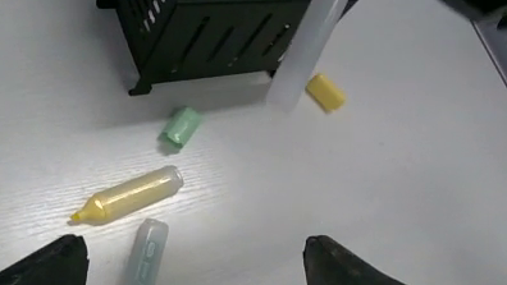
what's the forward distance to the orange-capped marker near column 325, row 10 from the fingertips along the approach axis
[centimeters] 12.6 centimeters
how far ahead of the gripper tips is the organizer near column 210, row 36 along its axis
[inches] 10.9 inches
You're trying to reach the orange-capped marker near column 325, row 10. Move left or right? Right
